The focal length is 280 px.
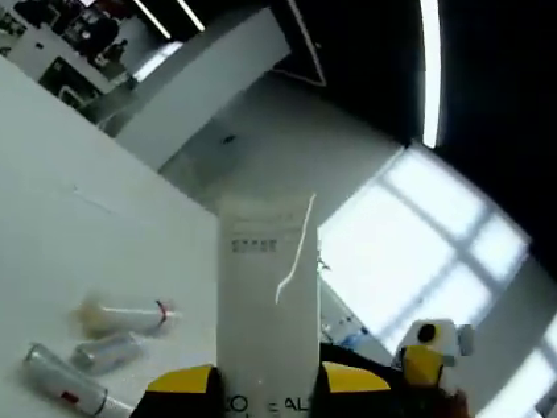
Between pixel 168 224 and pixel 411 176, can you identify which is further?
pixel 411 176

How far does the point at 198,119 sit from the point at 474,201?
3.091 meters

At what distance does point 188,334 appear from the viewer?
435 mm

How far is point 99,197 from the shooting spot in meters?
0.540

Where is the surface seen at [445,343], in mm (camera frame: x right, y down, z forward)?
(175, 133, 227)

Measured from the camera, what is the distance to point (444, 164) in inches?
104.25

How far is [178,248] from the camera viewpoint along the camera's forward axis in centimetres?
73.2

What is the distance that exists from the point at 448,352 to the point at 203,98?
10.241 ft

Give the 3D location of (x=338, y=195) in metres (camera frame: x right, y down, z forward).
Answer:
(0.615, -0.142, 2.841)

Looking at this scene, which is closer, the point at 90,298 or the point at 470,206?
the point at 90,298

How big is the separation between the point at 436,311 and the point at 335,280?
0.993 meters

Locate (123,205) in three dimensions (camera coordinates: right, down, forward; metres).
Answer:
(-0.387, -0.018, 0.627)

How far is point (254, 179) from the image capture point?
321.7 cm

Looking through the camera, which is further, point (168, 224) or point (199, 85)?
point (199, 85)

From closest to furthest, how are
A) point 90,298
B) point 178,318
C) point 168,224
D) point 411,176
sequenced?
point 90,298 → point 178,318 → point 168,224 → point 411,176

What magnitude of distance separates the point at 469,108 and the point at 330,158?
1618 millimetres

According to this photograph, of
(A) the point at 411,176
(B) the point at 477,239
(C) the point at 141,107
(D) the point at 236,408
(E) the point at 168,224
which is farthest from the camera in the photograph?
(A) the point at 411,176

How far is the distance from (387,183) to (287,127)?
1.444 meters

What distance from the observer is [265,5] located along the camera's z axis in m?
2.626

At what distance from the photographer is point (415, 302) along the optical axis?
2171 mm

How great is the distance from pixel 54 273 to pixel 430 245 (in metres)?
2.713

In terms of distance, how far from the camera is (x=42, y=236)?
0.946ft

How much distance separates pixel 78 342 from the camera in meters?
0.224
